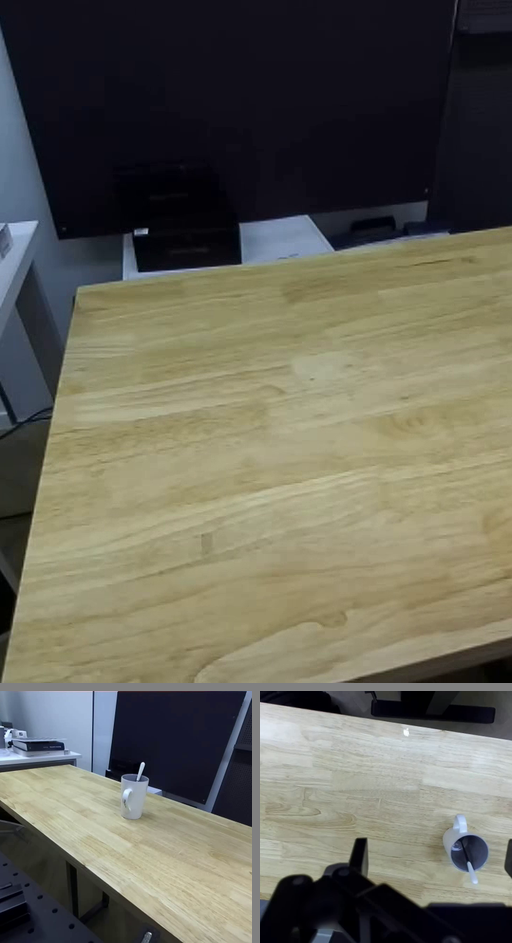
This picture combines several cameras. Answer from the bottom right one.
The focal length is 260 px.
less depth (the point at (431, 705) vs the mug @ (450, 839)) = The mug @ (450, 839)
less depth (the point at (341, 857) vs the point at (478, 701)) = The point at (341, 857)
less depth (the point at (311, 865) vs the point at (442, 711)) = The point at (311, 865)
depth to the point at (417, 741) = 63.4 centimetres
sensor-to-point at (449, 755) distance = 63.7 centimetres
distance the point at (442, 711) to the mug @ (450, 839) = 82.4 centimetres
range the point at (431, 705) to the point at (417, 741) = 56.1 centimetres
